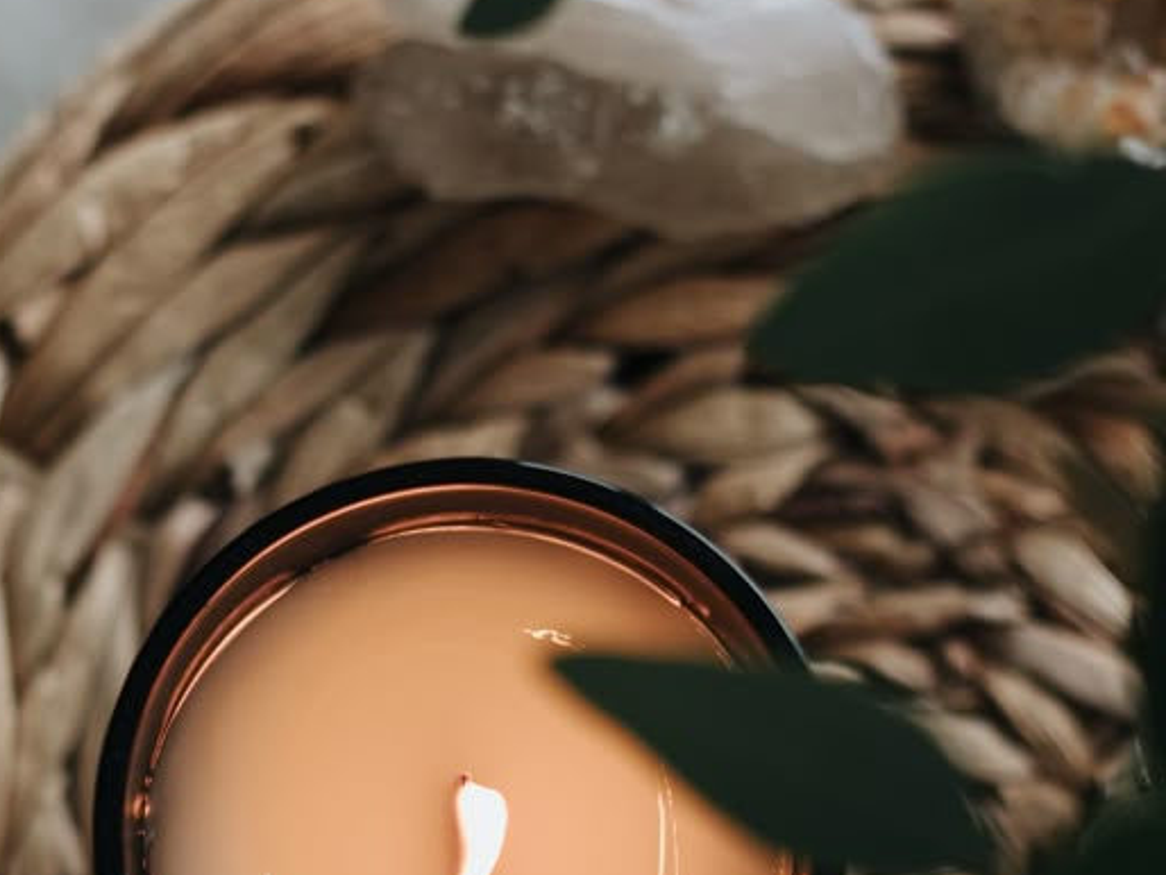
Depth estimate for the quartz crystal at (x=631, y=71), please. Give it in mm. 450 mm
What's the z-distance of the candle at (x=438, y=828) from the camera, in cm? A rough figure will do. 43 cm
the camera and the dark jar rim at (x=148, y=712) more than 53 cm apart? no
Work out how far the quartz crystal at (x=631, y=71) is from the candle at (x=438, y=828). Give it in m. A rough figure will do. 0.11 m
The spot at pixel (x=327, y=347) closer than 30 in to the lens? yes
